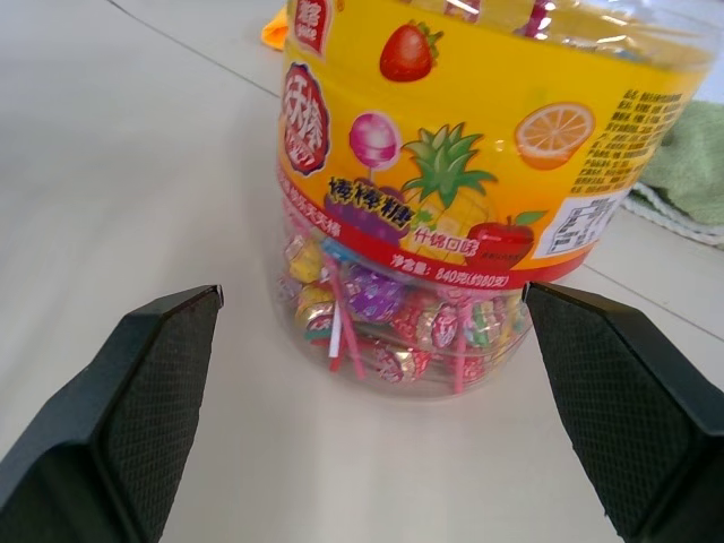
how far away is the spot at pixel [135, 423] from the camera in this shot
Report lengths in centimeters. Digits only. 6.2
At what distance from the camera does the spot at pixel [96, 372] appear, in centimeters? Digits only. 6.3
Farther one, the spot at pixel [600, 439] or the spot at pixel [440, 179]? spot at pixel [440, 179]
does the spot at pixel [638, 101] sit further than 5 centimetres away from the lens yes
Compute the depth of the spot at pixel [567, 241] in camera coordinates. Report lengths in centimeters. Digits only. 12.6
